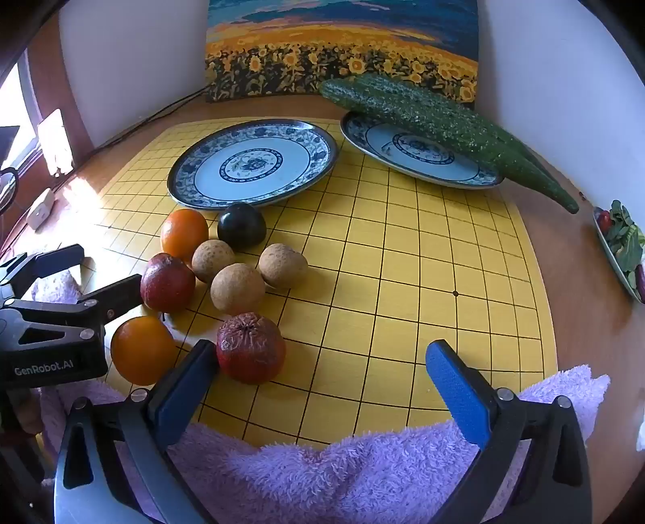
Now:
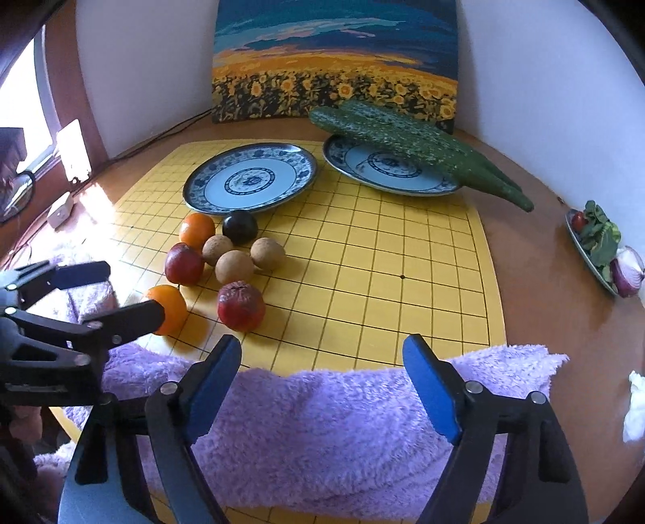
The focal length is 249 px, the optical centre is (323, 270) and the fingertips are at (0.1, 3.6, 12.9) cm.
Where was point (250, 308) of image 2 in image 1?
[266, 359]
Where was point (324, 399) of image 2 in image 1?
[377, 472]
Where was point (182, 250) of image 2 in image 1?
[163, 266]
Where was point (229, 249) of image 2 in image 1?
[228, 262]
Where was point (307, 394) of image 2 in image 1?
[356, 469]
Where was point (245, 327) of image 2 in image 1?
[261, 383]
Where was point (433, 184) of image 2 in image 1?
[470, 173]
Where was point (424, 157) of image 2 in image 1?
[463, 142]
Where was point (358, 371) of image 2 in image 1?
[417, 430]
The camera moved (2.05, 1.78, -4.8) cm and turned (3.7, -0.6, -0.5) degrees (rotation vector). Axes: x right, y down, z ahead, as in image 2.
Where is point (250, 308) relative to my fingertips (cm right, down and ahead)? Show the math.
In image 1: (266, 359)
Lens distortion: small
Corrected for the turn = (266, 359) rotated by (-3.7, 0.6, 0.5) degrees = (266, 377)
Disparity in y = 377 - 308 = 69 px
Pixels from centre = 377 - 270 = 107 px
Depth = (focal length * move down - pixels from centre * move ahead) / disparity = (249 * 1.78 - 107 * (-4.8)) / 69 = (443.22 - (-513.6)) / 69 = 956.82 / 69 = 13.9 cm
Right of the camera ≈ -4.3 cm
Down from the camera ≈ 2.2 cm
From the fingertips = (right, down, depth) - fingertips = (-4.3, 2.2, 13.9) - (0.1, 3.6, 12.9) = (-4.4, -1.4, 1.0) cm
Would the fingertips close on that exact spot? maybe
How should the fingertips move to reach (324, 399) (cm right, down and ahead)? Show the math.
In image 1: (377, 472)
Lens distortion: too large to triangulate
Depth by eye ≈ 11.2 cm
Right of the camera ≈ 0.0 cm
Down from the camera ≈ 6.4 cm
From the fingertips = (right, down, depth) - fingertips = (0.0, 6.4, 11.2) - (0.1, 3.6, 12.9) = (-0.1, 2.8, -1.7) cm
Would the fingertips close on that exact spot? no
